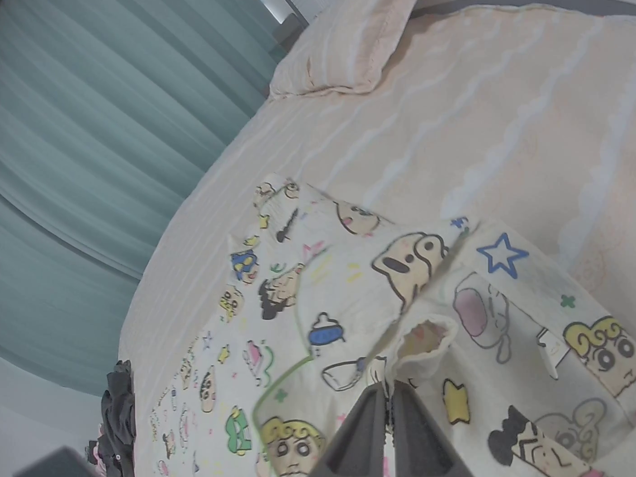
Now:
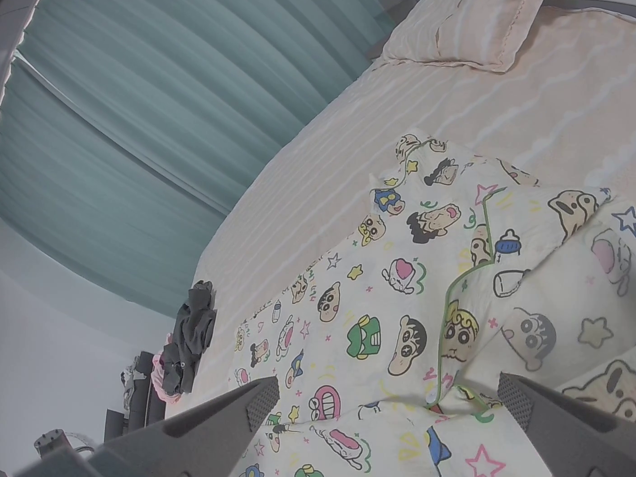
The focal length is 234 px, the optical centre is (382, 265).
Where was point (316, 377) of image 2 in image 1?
[211, 473]
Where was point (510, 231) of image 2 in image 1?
[322, 316]
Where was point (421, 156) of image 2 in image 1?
[275, 207]
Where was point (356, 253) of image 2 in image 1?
[222, 332]
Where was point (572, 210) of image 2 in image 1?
[407, 265]
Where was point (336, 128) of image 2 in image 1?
[224, 177]
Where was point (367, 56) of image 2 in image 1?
[263, 94]
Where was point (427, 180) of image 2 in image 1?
[279, 236]
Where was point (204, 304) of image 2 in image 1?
[124, 389]
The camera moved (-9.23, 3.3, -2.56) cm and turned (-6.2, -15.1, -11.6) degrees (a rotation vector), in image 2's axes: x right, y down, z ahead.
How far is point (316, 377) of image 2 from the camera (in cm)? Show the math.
Match in image 1: (211, 473)
Lens distortion: too large to triangulate
Depth by eye: about 25.2 cm
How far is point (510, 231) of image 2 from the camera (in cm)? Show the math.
Match in image 1: (322, 316)
Lens distortion: too large to triangulate
Depth by eye: about 15.2 cm
